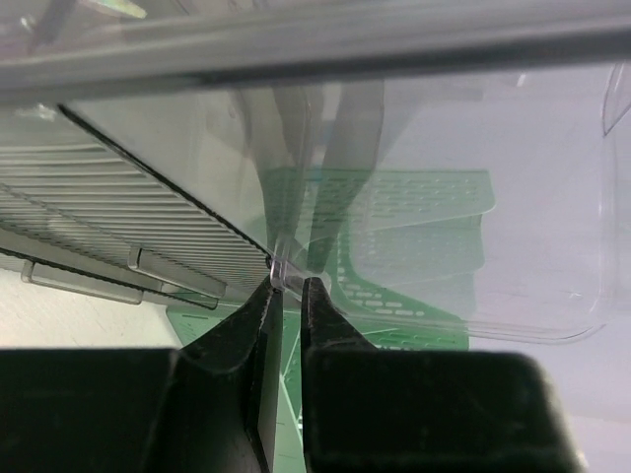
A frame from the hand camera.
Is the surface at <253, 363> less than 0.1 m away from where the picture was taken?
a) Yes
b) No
a
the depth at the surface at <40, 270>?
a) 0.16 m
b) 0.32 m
a
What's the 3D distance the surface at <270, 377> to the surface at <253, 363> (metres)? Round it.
0.03 m
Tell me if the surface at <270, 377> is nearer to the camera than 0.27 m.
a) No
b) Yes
b
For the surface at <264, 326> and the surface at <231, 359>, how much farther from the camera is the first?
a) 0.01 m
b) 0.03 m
b
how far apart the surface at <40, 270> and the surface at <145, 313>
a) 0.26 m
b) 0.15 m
b
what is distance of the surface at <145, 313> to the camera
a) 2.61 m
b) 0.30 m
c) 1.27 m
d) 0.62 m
b
